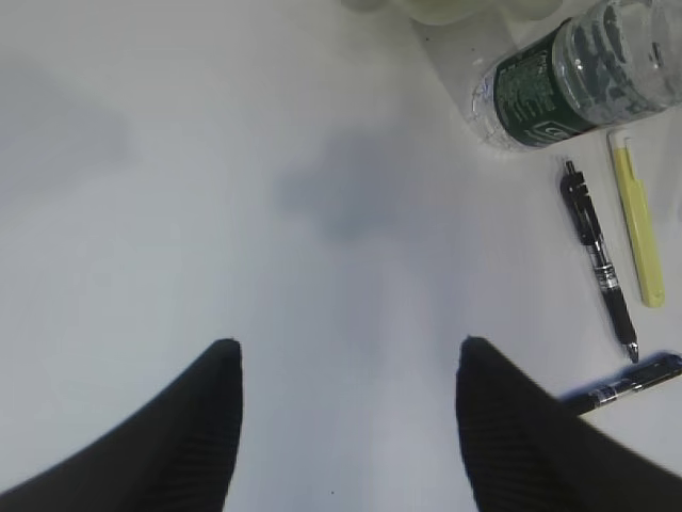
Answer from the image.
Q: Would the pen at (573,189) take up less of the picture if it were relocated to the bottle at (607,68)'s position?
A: no
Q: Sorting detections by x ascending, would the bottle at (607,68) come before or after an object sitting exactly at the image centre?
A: after
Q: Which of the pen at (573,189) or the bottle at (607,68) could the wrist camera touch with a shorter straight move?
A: the bottle
